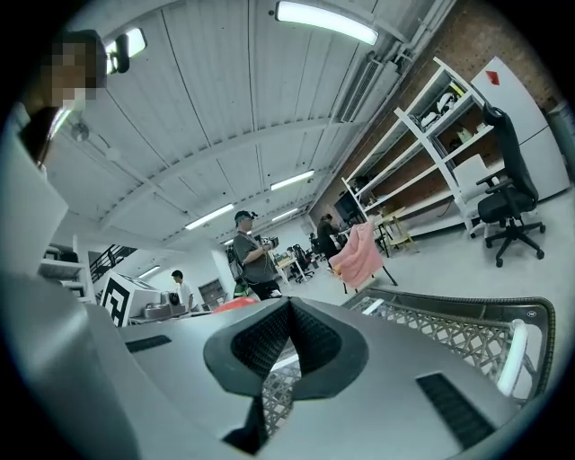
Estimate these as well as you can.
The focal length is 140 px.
Input: Compute the depth of pixel (316, 158) in camera coordinates. I need it in metres. Reply in plain English.
Output: From the lens, pixel (316, 158) is about 3.59 metres away.
Input: Is pixel (234, 171) in excess of 2 metres from the lens? Reply YES or NO.
Output: YES
Input: Compute the norm of the vector from pixel (305, 211) to pixel (230, 127). I need it in metres. Reply in plain English.
Output: Measured in 3D, the distance from pixel (305, 211) to pixel (230, 127) is 4.30 metres.
Input: For this photo, is pixel (305, 211) or pixel (372, 146) closer to the camera? Reply in plain English.
Output: In this photo, of pixel (305, 211) and pixel (372, 146), the one closer to the camera is pixel (372, 146).
Input: How far into the scene is pixel (340, 158), counting from the camera (metres)? Reply in plain English.
Output: From the viewpoint of this photo, pixel (340, 158) is 3.82 metres away.
Input: Find the depth of pixel (230, 127). I need it in metres. Reply in plain English.
Output: In this image, the depth of pixel (230, 127) is roughly 1.65 metres.
Input: Range to pixel (381, 129) (metres)? Reply in plain English.
Output: The scene depth at pixel (381, 129) is 2.22 metres.
Input: I'd like to know the distance between pixel (234, 171) and pixel (340, 158). I need it in metres. Reply in plain English.
Output: distance from pixel (234, 171) to pixel (340, 158) is roughly 3.19 metres
